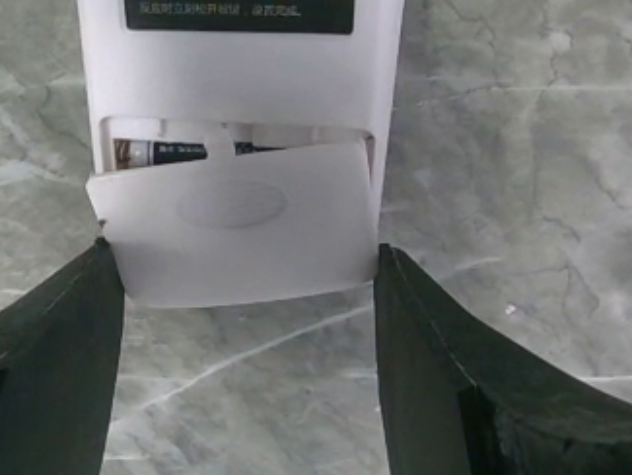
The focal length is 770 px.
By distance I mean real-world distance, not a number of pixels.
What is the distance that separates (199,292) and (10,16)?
6.4 cm

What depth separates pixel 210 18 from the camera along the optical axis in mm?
120

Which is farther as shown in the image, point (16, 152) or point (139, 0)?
point (16, 152)

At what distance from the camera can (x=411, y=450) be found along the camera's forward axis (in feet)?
0.337

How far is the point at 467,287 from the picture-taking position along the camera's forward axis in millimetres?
176

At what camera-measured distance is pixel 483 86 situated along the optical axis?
147mm

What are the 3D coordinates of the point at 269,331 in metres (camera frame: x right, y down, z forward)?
(-0.011, 0.022, 0.186)

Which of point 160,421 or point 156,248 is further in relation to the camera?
point 160,421

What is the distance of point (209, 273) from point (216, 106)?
0.108 feet

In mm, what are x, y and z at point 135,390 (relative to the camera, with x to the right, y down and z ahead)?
(-47, 39, 199)

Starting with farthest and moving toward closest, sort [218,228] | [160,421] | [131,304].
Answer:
[160,421]
[131,304]
[218,228]

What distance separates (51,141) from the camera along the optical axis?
6.11 inches

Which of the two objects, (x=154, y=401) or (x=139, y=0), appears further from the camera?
(x=154, y=401)

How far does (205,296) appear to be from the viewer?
148 millimetres

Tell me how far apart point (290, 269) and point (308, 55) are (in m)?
0.041

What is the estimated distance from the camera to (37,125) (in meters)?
0.153

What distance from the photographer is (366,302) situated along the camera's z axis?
180 millimetres

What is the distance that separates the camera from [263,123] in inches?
5.17

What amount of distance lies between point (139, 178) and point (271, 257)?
1.12 inches

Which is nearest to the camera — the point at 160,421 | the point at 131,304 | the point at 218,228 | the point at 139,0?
the point at 139,0

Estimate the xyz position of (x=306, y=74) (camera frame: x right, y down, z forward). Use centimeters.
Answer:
(-0.2, -2.7, 12.6)

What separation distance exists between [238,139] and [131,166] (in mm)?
21

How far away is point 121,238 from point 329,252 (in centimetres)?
3.8
